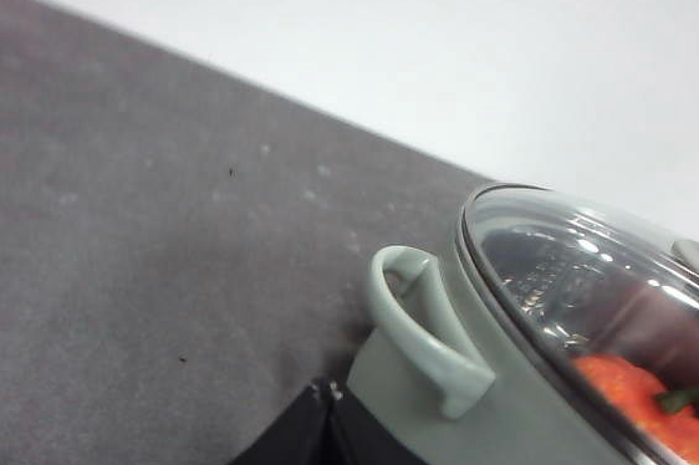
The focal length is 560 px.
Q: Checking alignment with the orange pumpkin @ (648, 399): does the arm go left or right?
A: Right.
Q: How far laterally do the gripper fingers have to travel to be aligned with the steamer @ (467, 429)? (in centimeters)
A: Right: 5.0 centimeters.
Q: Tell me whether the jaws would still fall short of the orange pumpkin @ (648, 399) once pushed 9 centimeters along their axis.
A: Yes.
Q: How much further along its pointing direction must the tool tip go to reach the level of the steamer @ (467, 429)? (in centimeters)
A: 5.4 centimeters.
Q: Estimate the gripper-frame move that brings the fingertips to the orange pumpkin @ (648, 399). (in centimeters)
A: Right: 16.1 centimeters, then down: 8.3 centimeters, then forward: 13.0 centimeters.
